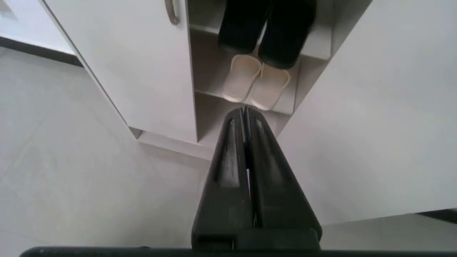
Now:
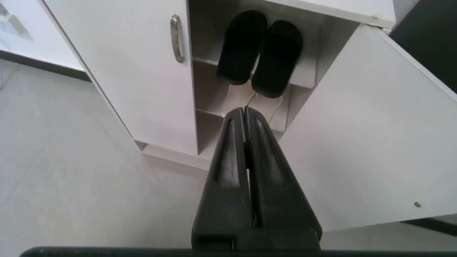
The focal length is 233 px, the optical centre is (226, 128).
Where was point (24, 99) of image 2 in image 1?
[12, 86]
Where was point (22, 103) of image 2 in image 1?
[9, 90]
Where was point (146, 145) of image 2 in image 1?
[142, 132]
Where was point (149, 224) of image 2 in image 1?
[146, 217]
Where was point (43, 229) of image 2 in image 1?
[32, 223]
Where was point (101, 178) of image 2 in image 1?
[94, 169]
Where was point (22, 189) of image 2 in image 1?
[9, 180]
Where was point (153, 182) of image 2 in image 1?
[150, 172]
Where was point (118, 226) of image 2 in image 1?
[113, 219]
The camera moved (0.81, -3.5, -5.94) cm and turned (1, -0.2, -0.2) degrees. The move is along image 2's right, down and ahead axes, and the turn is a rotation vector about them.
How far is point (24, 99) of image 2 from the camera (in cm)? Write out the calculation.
Same point in image 1: (12, 86)
Lens distortion: small
With the camera's turn undone = (12, 86) rotated by (-1, 0.2, 0.2) degrees = (14, 90)
Disparity in x = 14 - 24 = -10 px
Pixels from centre = 14 - 226 = -212 px
Depth = (focal length × move right - pixels from centre × move ahead) / disparity = (233 × 0.81 - (-212) × (-5.94)) / (-10) = (188.73 - 1259.28) / (-10) = -1070.55 / (-10) = 107.1 cm
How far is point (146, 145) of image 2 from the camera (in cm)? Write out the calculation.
Same point in image 1: (142, 132)
Lens distortion: small
With the camera's turn undone = (142, 132) rotated by (-1, 0.2, 0.2) degrees = (143, 136)
Disparity in y = 136 - 145 = -9 px, too small to triangulate
Estimated depth ≈ 100.6 cm
